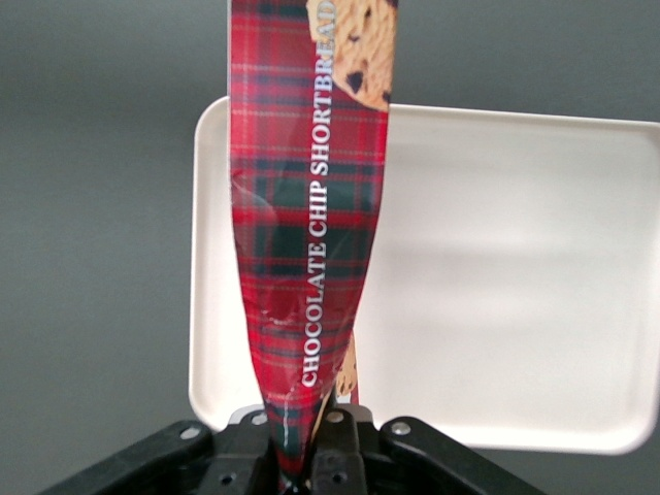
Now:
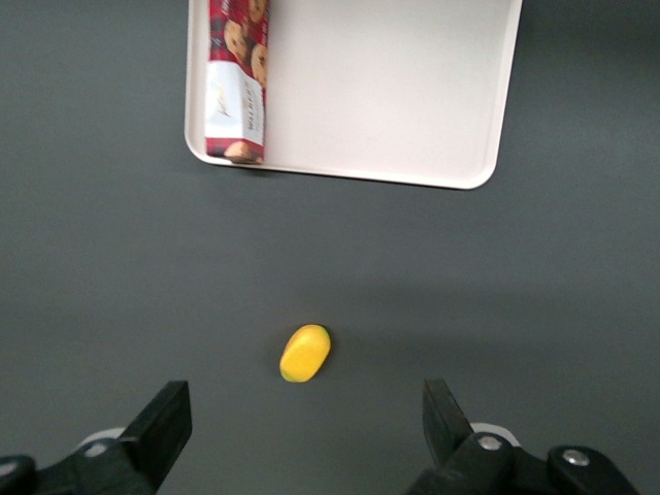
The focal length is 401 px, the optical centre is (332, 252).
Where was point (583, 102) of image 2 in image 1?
out of view
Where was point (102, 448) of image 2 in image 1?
on the gripper
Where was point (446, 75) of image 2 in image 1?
[565, 291]
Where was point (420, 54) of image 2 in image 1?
[528, 264]
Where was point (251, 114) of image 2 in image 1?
hidden
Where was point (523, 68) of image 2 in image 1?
out of view
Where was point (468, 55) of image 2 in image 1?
[596, 263]
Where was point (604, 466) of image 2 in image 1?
on the gripper
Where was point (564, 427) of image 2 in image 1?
out of view
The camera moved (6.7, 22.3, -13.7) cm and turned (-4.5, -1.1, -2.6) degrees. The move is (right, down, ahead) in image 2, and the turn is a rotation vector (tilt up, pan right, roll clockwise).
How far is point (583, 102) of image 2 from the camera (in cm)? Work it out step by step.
Match in image 1: out of view, so can't triangulate
Depth ≈ 47.1 cm
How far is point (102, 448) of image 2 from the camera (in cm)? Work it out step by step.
Match in image 1: it moves with the camera, so can't triangulate
Depth ≈ 10.4 cm
